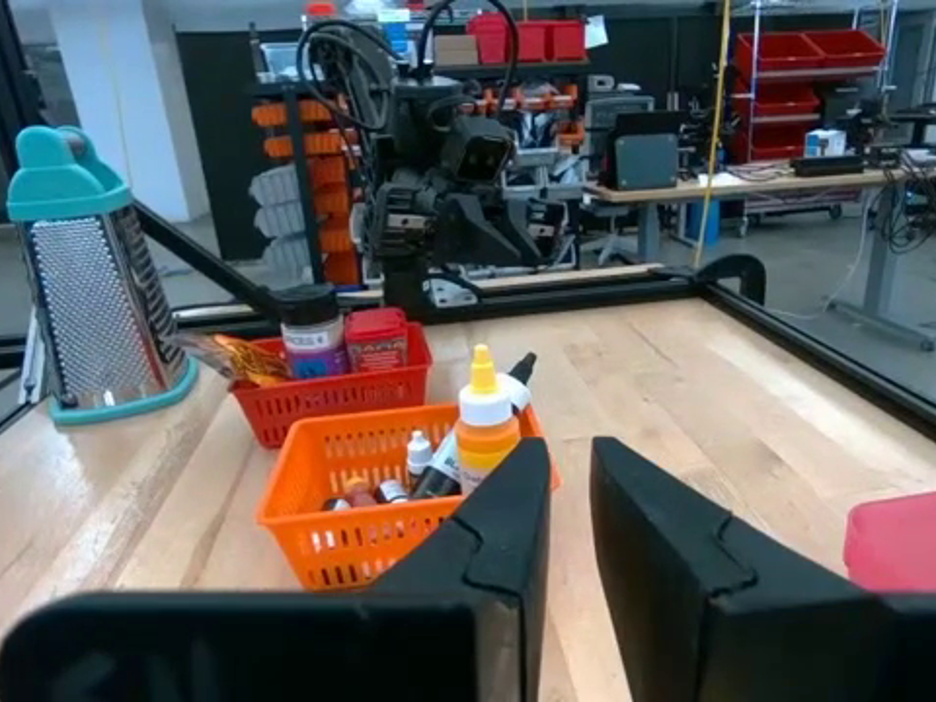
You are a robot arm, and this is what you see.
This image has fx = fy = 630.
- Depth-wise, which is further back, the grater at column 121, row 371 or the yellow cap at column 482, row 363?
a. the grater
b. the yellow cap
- a
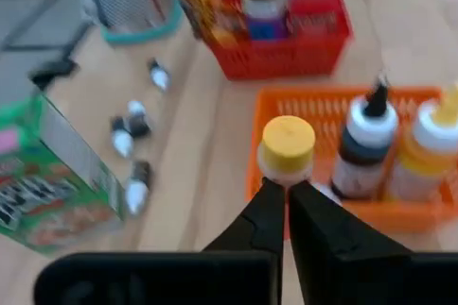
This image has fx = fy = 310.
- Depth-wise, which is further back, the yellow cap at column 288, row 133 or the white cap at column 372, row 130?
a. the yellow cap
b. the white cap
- b
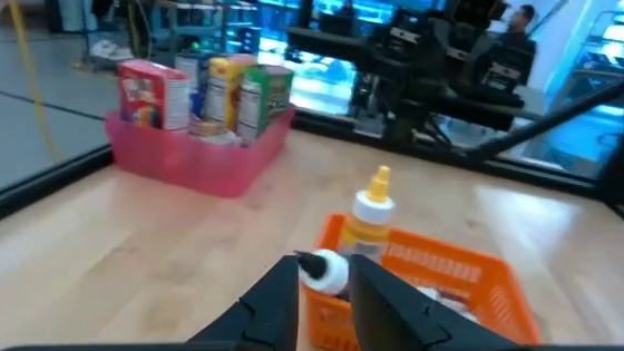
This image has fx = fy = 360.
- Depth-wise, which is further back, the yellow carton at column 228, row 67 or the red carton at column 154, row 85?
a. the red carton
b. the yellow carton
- b
